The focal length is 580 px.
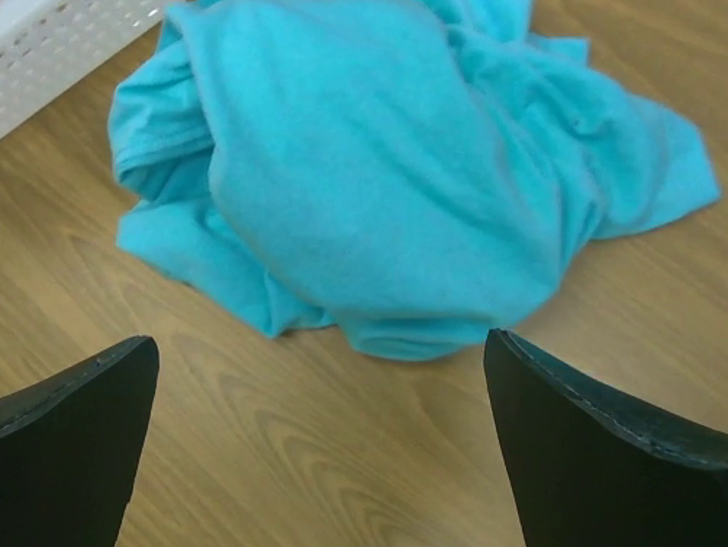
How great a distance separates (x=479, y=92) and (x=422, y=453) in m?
0.180

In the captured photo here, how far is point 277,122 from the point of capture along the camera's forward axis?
0.239 metres

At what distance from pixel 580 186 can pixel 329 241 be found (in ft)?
0.388

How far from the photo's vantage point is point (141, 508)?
0.311 meters

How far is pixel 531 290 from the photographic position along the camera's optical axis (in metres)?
0.261

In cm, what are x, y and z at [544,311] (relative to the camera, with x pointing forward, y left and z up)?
(29.7, -9.2, -1.9)

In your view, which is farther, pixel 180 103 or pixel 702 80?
pixel 702 80

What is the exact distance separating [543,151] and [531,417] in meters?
0.182

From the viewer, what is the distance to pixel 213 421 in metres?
0.311

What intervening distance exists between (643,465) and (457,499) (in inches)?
9.20

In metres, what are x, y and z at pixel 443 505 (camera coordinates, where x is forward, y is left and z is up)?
(0.291, -0.040, -0.117)

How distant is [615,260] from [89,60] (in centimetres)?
31.4

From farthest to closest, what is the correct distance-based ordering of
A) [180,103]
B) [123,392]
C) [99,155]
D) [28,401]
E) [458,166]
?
1. [99,155]
2. [180,103]
3. [458,166]
4. [123,392]
5. [28,401]

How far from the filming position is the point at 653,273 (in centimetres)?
29.2

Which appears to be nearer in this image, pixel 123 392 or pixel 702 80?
pixel 123 392

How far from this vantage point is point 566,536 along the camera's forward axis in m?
0.100

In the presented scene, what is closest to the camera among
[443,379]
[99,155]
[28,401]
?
[28,401]

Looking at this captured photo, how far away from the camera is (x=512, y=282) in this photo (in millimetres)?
258

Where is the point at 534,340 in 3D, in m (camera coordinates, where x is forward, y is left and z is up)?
(0.296, -0.087, -0.034)

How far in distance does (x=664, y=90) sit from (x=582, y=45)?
1.92 inches

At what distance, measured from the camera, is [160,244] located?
0.299 metres

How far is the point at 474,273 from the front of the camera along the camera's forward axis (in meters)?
0.253

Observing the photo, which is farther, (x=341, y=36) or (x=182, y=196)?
(x=182, y=196)
